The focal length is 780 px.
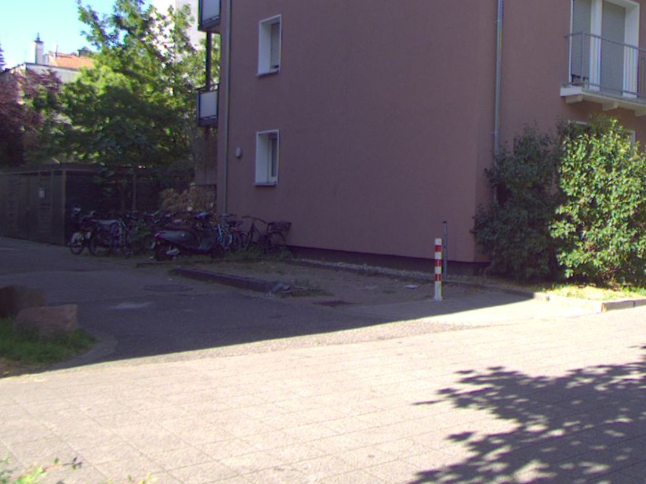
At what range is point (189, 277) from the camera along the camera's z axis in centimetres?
1477

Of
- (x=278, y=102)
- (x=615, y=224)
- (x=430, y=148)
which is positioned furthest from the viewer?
(x=278, y=102)

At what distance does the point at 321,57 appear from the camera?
59.5ft

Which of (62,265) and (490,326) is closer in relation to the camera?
(490,326)

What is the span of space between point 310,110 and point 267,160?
2.63 m

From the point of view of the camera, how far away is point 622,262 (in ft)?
41.9

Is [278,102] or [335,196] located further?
[278,102]

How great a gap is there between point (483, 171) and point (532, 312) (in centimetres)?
412

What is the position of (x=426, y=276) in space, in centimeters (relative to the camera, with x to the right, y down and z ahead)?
(192, 62, 1421)

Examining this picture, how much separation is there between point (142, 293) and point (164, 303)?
1.30 m

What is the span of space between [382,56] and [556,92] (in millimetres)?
3725

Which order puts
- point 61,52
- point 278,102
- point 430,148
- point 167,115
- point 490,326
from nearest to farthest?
point 490,326 < point 430,148 < point 278,102 < point 167,115 < point 61,52

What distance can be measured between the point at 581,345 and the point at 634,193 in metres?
4.96

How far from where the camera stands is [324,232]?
18.1 m

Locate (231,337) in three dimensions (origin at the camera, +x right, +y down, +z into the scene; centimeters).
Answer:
(-95, 97, 849)

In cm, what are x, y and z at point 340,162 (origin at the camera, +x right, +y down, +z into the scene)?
(42, -172, 1752)

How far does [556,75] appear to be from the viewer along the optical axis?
15143mm

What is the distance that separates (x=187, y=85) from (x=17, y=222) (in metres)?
7.39

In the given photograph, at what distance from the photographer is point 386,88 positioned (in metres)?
16.1

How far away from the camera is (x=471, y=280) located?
13271 mm

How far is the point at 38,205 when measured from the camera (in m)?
26.3

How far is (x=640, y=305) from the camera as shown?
11476 mm

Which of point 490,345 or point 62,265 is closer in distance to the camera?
point 490,345
